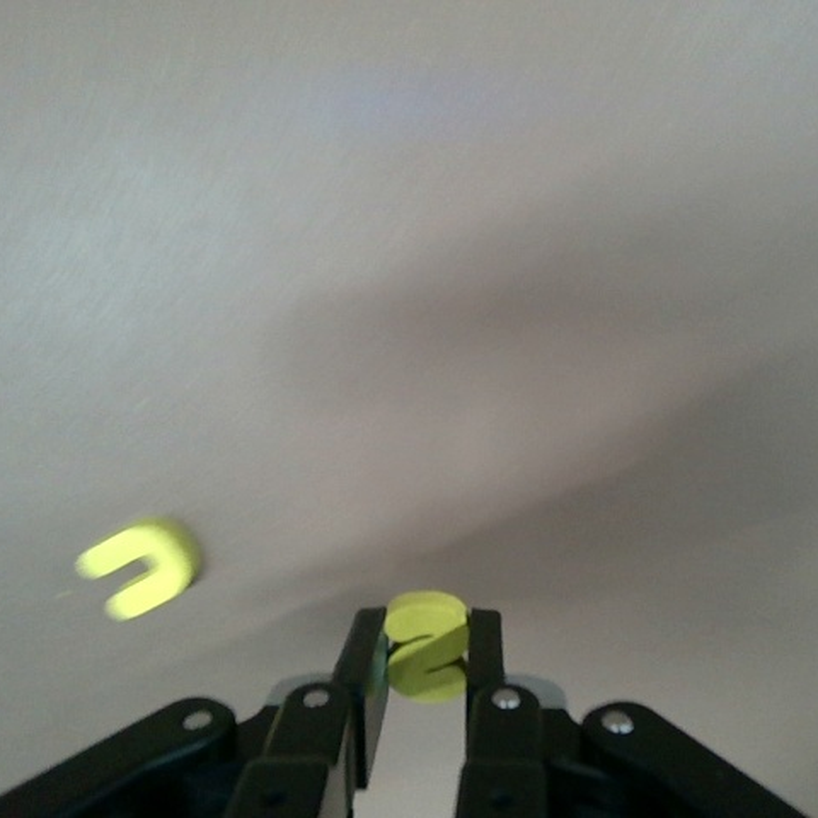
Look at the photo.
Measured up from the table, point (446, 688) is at 1.8 inches.
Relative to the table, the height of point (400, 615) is 1.8 inches.
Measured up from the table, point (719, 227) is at 0.0 inches.
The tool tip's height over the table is 1.2 inches.
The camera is 7.0 inches above the table.
